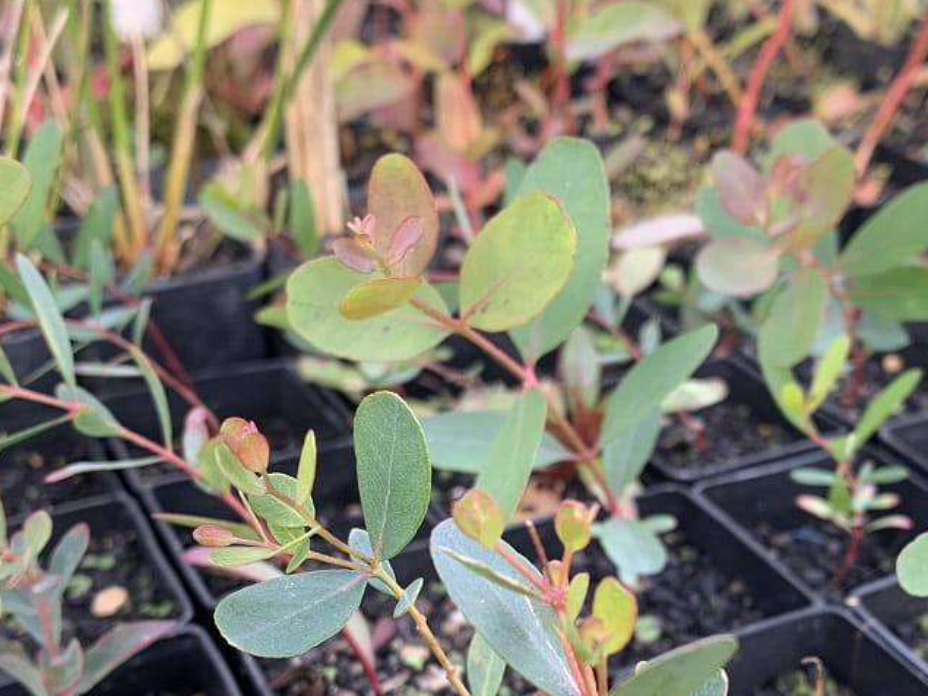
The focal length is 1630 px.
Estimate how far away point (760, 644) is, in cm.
41.3
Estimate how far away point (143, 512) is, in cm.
46.4
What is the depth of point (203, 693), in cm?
41.0
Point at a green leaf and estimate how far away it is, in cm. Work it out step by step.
Location: (589, 225)
Endpoints: (556, 347), (577, 138)
Span in pixels = √((577 - 556)² + (347 - 138)²) = 210 px
Actual span ≈ 4.3 cm
Depth = focal length × actual span / span in pixels = 1630 × 4.3 / 210 = 33.4 cm
